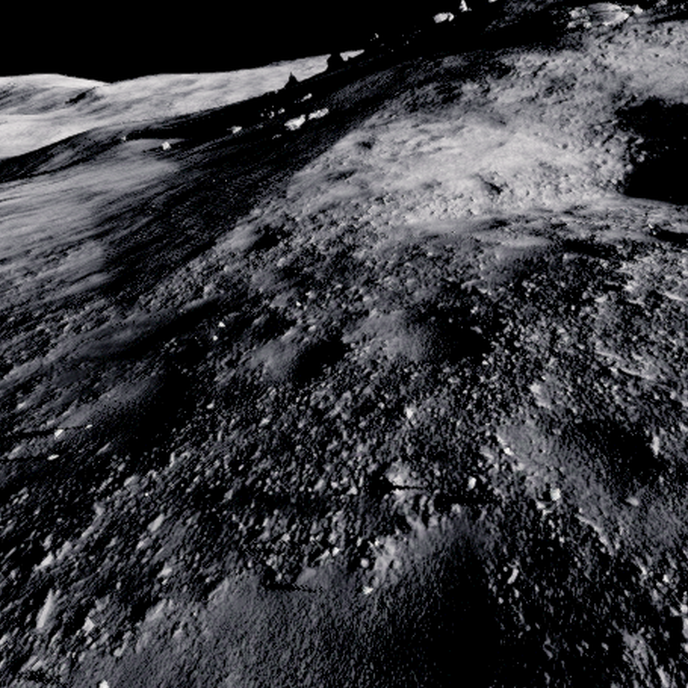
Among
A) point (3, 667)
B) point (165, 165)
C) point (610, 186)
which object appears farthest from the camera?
point (165, 165)

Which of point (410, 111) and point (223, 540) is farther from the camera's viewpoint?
point (410, 111)

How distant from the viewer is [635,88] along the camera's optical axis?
14.3 metres

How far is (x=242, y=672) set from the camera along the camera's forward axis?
1.69 m

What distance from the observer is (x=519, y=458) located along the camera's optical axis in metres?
2.34

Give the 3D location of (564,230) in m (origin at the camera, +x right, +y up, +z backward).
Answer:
(2.58, 1.34, -5.70)

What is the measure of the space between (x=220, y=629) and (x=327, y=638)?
42 centimetres

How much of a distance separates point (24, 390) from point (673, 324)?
5.04 m

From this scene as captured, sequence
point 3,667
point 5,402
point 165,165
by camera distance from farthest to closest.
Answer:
1. point 165,165
2. point 5,402
3. point 3,667

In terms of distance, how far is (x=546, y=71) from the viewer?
56.1 ft

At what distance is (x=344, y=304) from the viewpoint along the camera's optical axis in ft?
14.7

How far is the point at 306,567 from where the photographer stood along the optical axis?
202 cm

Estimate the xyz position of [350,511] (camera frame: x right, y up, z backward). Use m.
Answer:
(0.02, -0.77, -2.24)

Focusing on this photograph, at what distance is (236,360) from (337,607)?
2.37m

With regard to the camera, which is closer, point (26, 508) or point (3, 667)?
point (3, 667)

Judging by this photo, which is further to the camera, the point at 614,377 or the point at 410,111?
the point at 410,111

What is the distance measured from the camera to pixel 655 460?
7.17 ft

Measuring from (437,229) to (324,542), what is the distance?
15.9 feet

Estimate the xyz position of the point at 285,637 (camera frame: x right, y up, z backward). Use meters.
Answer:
(-0.22, -1.06, -1.77)

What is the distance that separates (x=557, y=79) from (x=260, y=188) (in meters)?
12.3

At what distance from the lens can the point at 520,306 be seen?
3775 millimetres

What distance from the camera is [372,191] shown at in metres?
8.28

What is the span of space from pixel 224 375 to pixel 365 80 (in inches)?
1008
